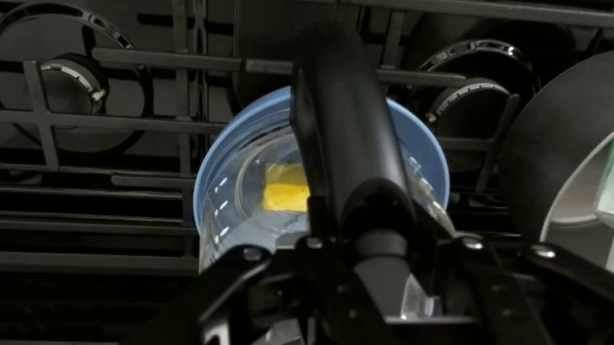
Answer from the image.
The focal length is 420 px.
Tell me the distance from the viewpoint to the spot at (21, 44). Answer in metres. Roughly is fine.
0.32 metres

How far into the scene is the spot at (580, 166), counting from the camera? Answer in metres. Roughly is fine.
0.26 metres

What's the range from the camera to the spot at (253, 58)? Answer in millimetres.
298 millimetres

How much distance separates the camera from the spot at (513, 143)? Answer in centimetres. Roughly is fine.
33 centimetres

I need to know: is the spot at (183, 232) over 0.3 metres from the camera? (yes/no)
yes

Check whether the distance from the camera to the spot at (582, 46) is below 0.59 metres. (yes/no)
yes

